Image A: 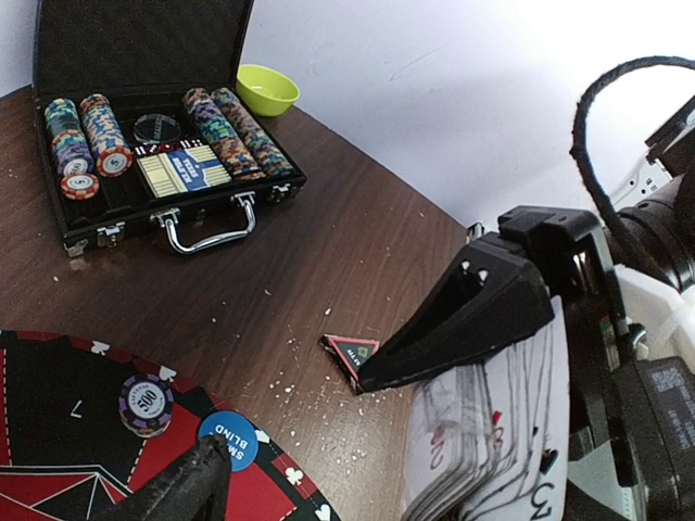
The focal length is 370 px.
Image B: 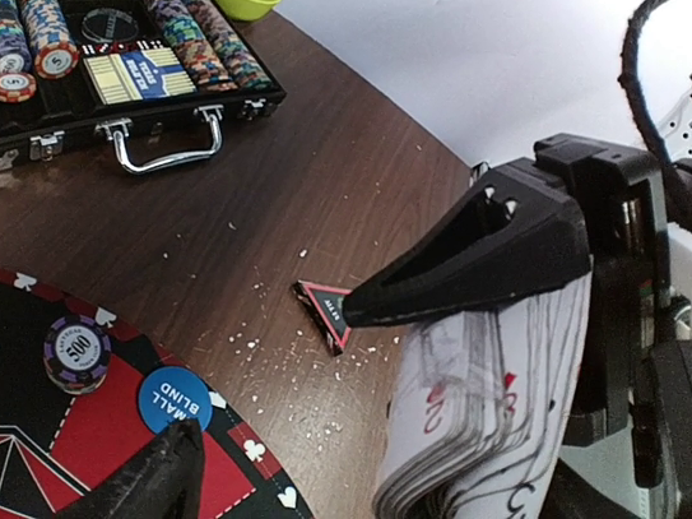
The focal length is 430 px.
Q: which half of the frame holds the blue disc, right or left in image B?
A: left
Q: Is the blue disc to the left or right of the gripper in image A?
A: left
